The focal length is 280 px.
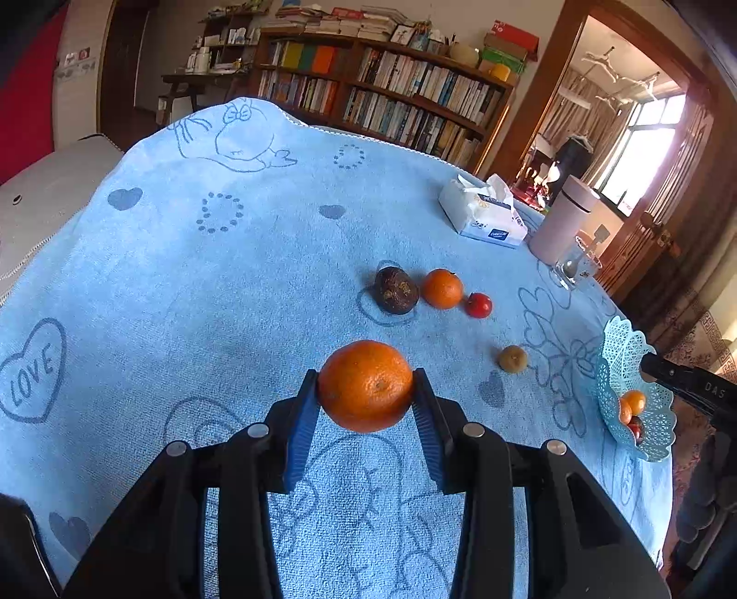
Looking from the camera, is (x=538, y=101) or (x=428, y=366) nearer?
(x=428, y=366)

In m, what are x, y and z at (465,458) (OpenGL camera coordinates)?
(0.029, -0.045, -0.070)

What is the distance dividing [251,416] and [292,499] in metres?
0.056

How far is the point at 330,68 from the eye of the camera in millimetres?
1216

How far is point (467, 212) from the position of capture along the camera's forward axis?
0.353m

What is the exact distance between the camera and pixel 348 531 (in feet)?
0.399

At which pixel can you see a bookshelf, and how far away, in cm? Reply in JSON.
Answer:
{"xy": [383, 92], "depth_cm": 115.5}

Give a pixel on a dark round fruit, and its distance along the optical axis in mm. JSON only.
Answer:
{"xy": [395, 290], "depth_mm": 231}

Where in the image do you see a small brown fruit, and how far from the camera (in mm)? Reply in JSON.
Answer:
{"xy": [512, 358], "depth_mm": 228}

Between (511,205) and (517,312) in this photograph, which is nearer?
(517,312)

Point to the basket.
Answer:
(653, 435)

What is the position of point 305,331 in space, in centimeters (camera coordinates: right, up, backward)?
(-4.4, -2.0, -20.4)

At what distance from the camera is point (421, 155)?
0.467 m

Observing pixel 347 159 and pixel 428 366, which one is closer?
pixel 428 366

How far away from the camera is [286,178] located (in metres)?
0.334

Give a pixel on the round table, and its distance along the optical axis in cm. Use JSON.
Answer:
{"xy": [184, 277], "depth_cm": 19.2}

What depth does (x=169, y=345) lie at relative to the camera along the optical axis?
158 millimetres

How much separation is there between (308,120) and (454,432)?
1814 millimetres

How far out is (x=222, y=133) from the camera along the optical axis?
0.278 meters

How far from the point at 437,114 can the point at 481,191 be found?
106.4 centimetres

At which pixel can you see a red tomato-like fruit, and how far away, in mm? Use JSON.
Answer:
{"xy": [479, 305], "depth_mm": 263}

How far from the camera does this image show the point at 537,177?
2.495 metres

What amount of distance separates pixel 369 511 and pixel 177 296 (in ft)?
0.648
